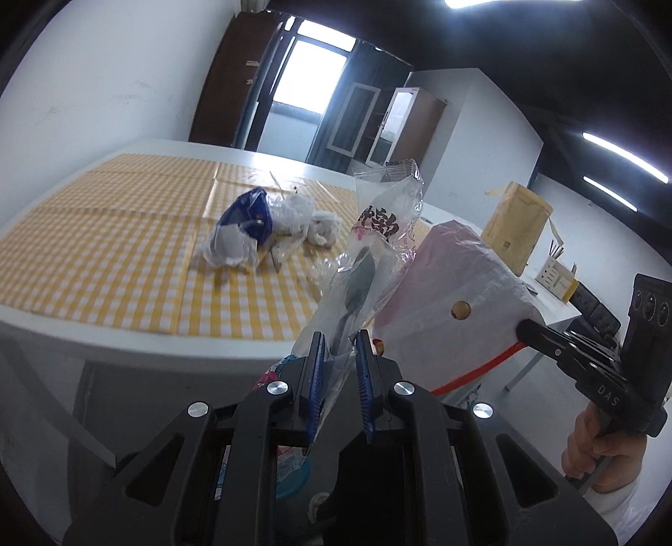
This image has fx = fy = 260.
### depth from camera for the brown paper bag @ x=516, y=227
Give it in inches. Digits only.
27.7

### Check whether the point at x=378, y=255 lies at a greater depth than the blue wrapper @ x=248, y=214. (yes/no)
No.

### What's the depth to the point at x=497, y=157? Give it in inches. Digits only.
92.3

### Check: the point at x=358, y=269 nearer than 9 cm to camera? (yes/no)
No.

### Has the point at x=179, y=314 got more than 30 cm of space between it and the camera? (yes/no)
No.

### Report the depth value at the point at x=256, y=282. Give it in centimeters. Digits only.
29.8

